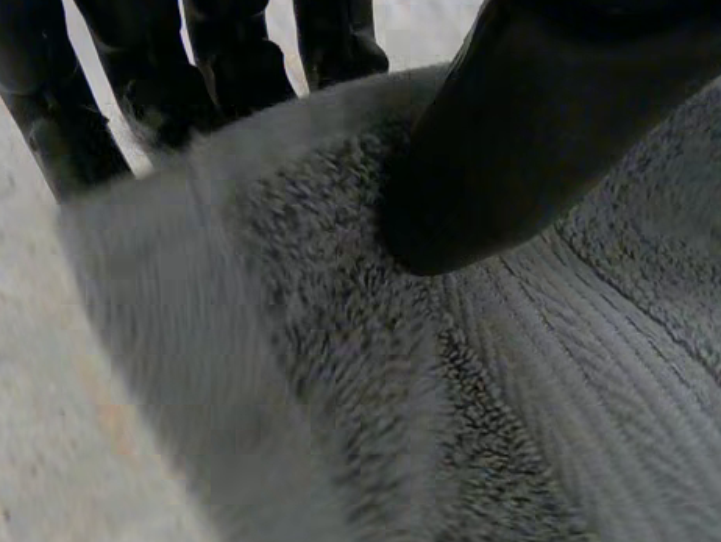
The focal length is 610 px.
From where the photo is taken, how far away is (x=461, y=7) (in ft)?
2.580

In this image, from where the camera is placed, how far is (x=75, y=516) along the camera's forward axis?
18.76 inches

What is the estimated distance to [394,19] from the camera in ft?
2.518

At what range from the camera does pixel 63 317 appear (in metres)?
0.530

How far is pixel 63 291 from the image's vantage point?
0.539 metres

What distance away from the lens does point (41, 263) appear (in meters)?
0.545

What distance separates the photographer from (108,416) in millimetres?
507

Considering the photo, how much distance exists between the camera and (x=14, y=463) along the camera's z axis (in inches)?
19.05

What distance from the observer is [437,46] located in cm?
75.7
